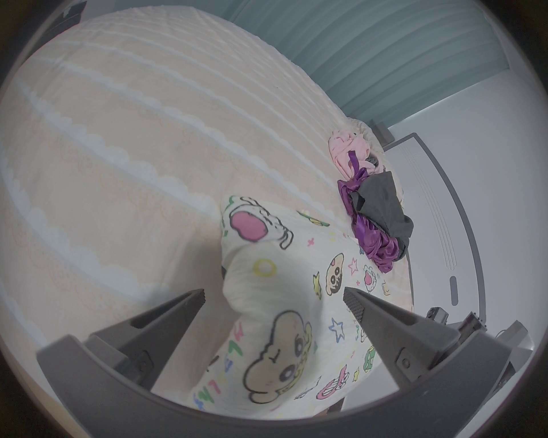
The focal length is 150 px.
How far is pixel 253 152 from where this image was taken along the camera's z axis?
173 millimetres

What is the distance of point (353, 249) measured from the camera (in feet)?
0.599

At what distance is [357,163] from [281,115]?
0.765 ft

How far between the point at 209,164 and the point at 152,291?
0.115 meters

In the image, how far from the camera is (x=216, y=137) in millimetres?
144

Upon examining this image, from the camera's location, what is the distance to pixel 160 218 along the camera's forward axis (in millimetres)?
91

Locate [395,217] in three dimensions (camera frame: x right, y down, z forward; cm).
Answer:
(36.0, -0.5, 35.9)

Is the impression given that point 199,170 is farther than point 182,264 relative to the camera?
Yes

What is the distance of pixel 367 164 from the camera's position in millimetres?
365

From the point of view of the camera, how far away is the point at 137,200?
0.274ft

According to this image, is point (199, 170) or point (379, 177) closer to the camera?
point (199, 170)

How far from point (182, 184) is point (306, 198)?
0.158m

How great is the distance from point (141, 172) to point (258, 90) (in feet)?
0.909

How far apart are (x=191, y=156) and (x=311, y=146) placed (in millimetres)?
245

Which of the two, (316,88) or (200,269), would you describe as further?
(316,88)

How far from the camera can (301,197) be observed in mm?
204

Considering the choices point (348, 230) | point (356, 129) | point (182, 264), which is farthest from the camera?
point (356, 129)

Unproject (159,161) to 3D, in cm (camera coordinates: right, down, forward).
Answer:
(-9.5, -4.9, 10.0)

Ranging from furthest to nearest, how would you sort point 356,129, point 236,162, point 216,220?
point 356,129, point 236,162, point 216,220

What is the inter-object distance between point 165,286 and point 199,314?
0.032 m

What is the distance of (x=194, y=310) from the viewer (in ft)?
0.246

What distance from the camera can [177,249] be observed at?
0.094m

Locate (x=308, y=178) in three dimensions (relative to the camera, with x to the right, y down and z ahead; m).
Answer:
(0.056, -0.066, 0.231)
